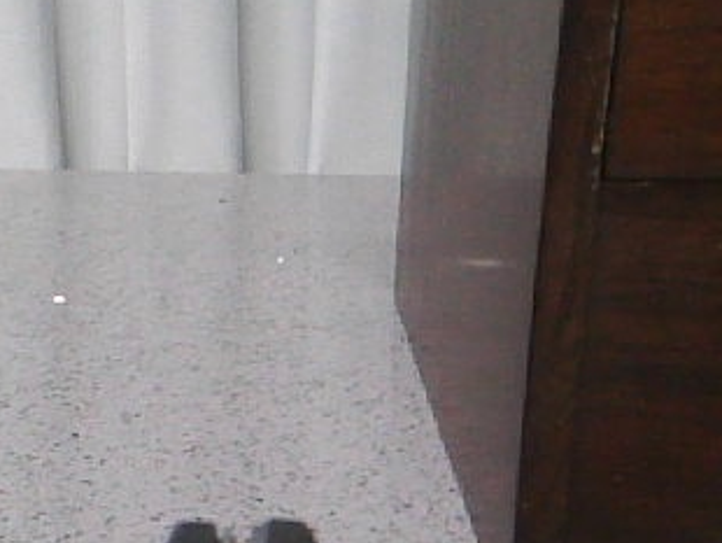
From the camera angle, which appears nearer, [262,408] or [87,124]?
[262,408]

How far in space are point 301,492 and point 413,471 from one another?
4.0cm

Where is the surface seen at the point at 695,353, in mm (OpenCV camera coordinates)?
(78, 19, 282)

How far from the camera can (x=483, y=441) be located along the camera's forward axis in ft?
1.09

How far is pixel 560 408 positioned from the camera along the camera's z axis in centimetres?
28.3

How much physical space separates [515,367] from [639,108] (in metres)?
0.07

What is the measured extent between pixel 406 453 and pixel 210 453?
0.07 metres

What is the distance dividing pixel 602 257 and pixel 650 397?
3.8 cm

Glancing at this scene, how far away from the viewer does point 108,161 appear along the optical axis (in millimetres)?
767

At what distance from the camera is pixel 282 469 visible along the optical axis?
37.6 cm

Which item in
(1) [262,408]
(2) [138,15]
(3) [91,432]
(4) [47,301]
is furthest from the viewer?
(2) [138,15]

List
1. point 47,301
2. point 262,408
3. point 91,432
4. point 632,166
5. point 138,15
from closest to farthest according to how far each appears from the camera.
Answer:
1. point 632,166
2. point 91,432
3. point 262,408
4. point 47,301
5. point 138,15

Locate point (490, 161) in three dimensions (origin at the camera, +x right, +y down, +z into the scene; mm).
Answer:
(36, -31, 326)

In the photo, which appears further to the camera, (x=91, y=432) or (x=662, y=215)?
(x=91, y=432)

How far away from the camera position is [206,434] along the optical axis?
39.7cm

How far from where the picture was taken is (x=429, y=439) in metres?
0.40

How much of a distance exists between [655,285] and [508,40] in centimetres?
7.6

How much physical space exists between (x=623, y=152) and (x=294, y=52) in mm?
507

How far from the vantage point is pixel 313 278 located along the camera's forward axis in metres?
0.57

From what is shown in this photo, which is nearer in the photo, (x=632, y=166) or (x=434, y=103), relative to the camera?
(x=632, y=166)

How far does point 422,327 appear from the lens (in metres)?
0.45

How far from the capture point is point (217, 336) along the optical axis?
48.6cm

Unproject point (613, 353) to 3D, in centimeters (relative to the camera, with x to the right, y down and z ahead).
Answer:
(5.9, 1.9, 28.1)
